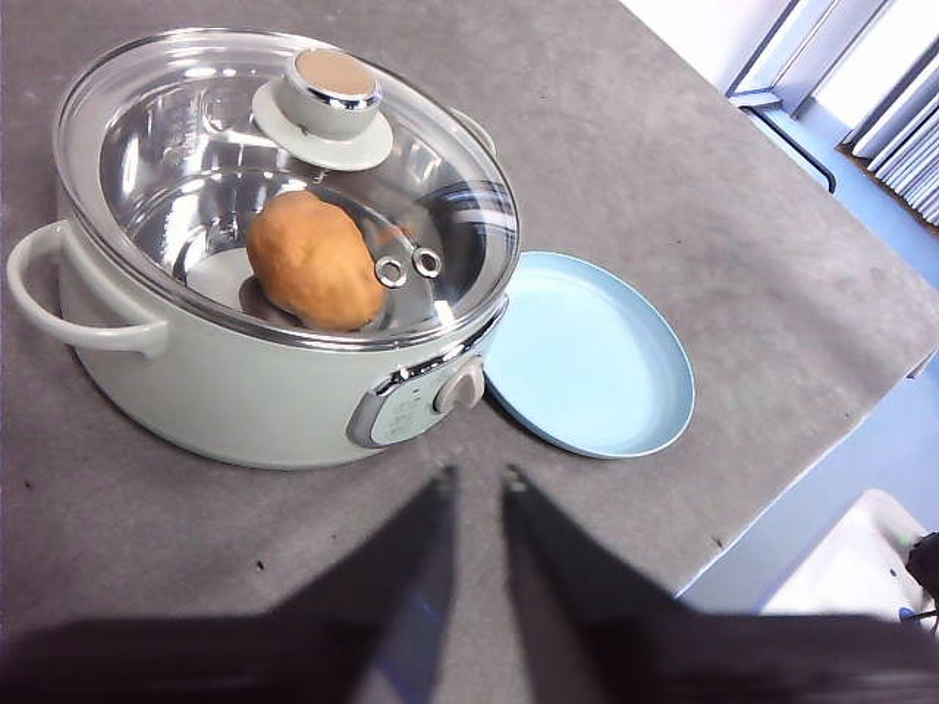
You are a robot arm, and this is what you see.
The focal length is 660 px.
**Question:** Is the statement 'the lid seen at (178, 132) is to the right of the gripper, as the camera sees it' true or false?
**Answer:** false

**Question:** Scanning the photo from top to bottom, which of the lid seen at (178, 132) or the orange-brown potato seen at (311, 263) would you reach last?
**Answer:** the orange-brown potato

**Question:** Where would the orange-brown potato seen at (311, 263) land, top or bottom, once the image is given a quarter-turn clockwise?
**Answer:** top

